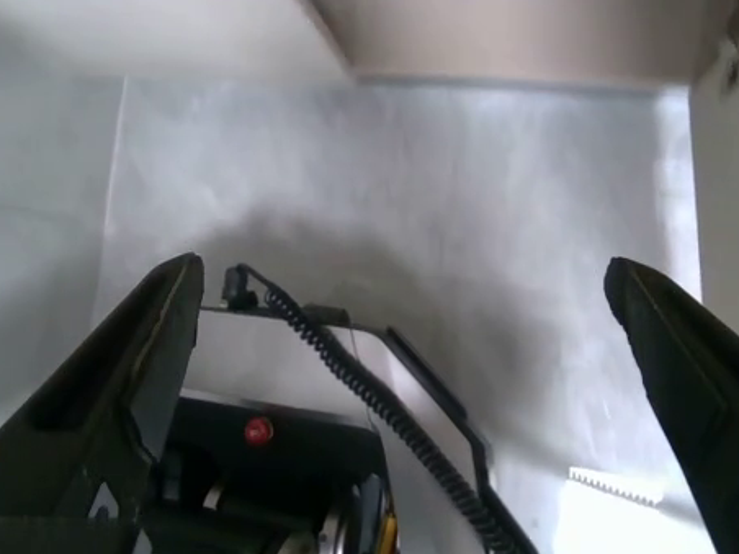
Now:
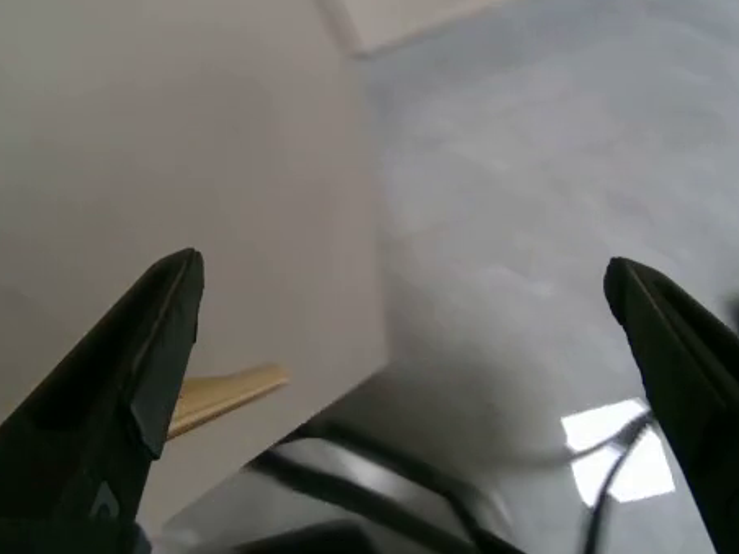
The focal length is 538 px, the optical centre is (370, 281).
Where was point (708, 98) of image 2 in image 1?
out of view
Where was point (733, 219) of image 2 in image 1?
out of view
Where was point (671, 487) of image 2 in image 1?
out of view
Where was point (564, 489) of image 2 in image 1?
out of view
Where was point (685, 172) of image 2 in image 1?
out of view
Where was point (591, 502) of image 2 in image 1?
out of view
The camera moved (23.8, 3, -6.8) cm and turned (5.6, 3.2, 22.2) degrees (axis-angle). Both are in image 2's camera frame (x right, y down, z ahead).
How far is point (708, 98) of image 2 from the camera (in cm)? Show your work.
Match in image 1: out of view, so can't triangulate
Depth by eye ≈ 69.7 cm
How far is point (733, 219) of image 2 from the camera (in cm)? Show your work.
Match in image 1: out of view, so can't triangulate
Depth by eye ≈ 68.0 cm
